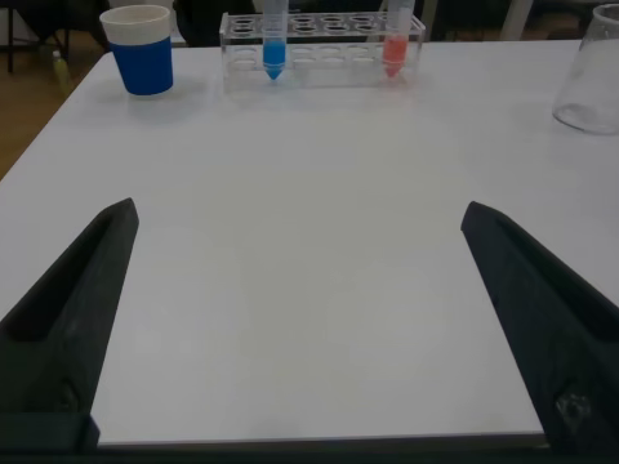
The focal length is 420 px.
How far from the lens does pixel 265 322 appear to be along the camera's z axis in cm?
26.4

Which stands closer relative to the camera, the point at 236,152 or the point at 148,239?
the point at 148,239

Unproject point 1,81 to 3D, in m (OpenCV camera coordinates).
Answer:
(-1.769, -0.867, 2.211)

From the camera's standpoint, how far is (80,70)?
2361 mm

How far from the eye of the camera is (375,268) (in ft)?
1.001

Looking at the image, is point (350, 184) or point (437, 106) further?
point (437, 106)

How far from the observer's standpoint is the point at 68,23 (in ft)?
7.623

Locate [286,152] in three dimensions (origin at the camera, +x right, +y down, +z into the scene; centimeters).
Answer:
(-2.3, -7.8, 41.1)

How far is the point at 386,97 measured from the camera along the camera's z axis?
51.2 centimetres

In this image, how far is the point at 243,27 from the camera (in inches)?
19.93

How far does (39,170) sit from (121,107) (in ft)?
0.442

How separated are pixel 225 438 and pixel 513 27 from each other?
203.4 centimetres

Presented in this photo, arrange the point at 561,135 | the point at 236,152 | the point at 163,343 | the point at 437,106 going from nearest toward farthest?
the point at 163,343, the point at 236,152, the point at 561,135, the point at 437,106

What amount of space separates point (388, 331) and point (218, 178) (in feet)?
0.669

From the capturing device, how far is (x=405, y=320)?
27.3 cm

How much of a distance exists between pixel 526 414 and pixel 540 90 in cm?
44.5

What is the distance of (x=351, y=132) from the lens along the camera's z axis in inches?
17.60

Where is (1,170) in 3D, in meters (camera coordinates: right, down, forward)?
(-1.269, -0.253, 1.590)

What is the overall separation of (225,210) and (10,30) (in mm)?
2800

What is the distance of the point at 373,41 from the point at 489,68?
16.2 cm

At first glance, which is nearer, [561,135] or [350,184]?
[350,184]

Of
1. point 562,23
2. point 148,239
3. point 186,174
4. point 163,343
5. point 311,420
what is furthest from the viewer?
point 562,23

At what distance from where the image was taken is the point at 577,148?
0.441 m
